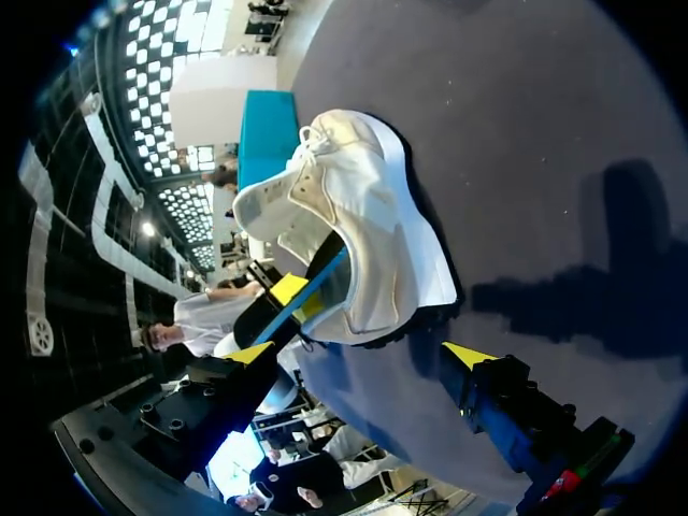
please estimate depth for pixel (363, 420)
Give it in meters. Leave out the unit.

0.390

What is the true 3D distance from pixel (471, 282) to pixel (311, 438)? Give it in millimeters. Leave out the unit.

3629

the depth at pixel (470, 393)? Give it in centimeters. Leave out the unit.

7.1

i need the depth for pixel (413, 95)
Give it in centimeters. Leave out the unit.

17.8

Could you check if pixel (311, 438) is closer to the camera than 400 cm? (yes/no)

yes

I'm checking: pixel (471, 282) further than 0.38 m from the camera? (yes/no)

no

